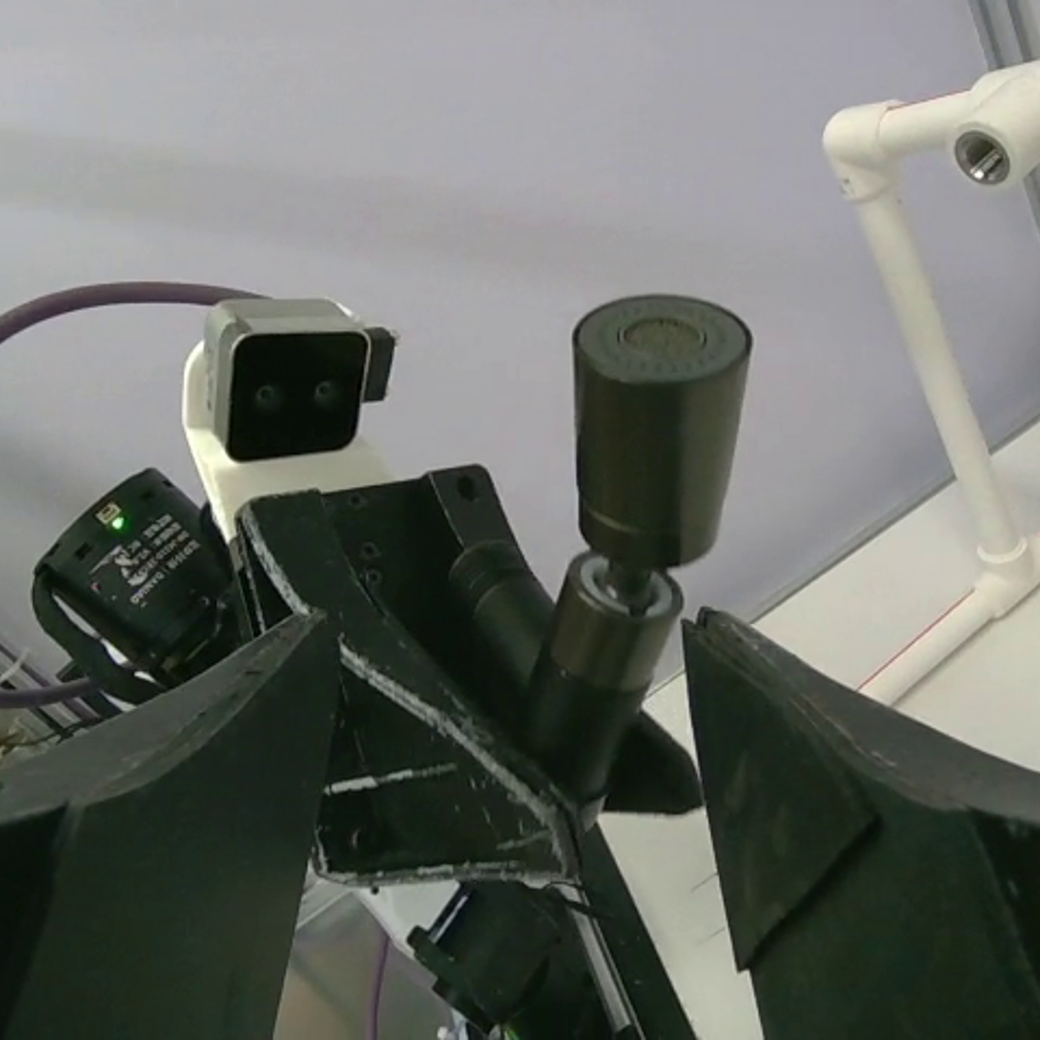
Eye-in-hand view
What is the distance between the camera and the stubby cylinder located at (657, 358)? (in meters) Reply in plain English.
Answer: Along the camera's viewing axis, the stubby cylinder located at (657, 358) is 0.127 meters out.
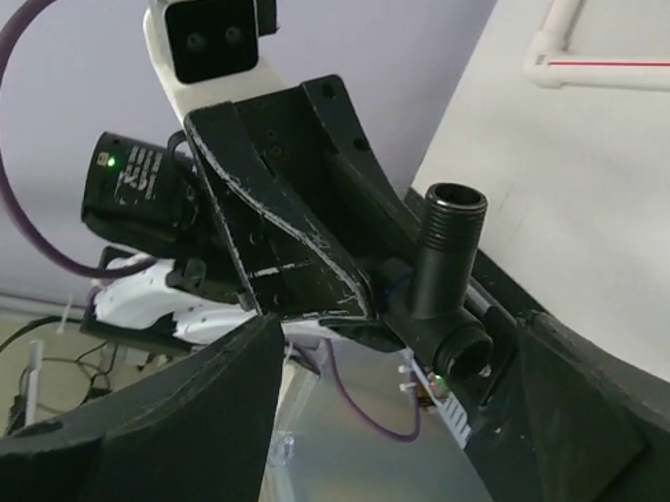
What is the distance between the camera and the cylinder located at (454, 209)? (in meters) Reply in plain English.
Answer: Along the camera's viewing axis, the cylinder located at (454, 209) is 0.162 meters out.
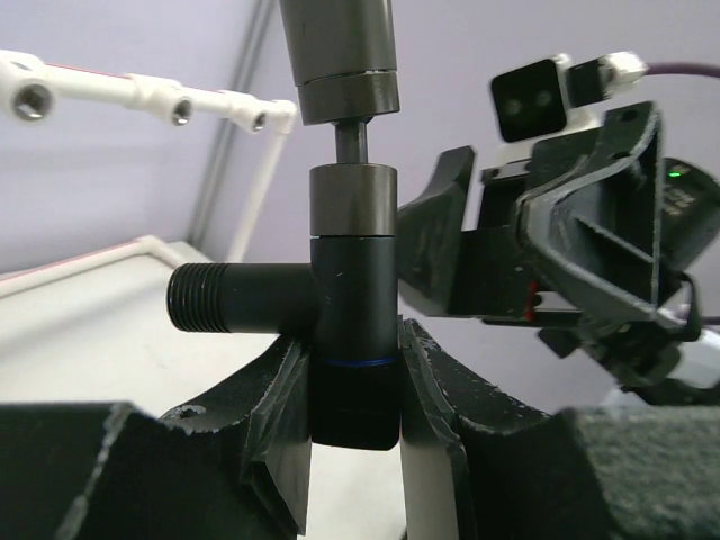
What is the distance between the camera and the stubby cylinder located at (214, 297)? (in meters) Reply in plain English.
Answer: Along the camera's viewing axis, the stubby cylinder located at (214, 297) is 0.125 meters out.
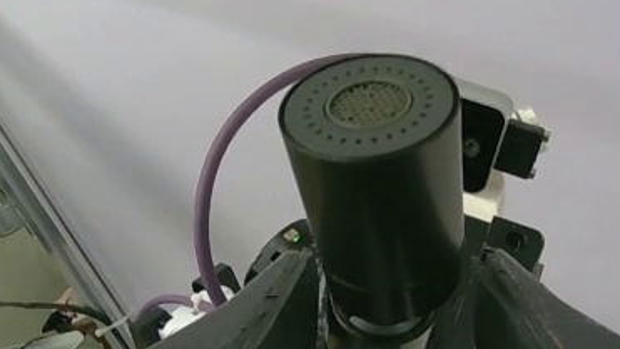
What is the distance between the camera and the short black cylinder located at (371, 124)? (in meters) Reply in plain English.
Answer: Along the camera's viewing axis, the short black cylinder located at (371, 124) is 0.100 meters out.
